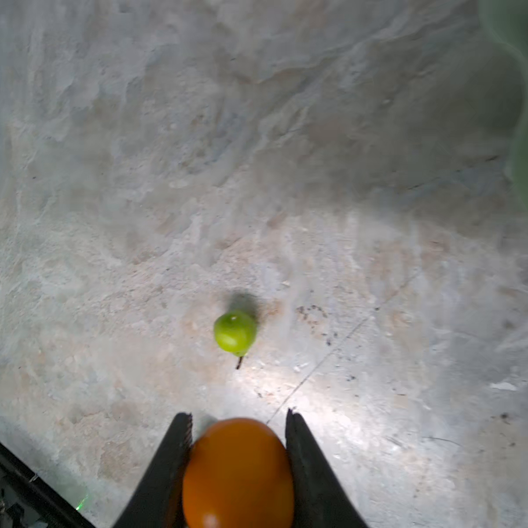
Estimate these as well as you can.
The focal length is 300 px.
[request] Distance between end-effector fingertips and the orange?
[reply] The gap between the jaw tips and the orange is about 0.7 inches.
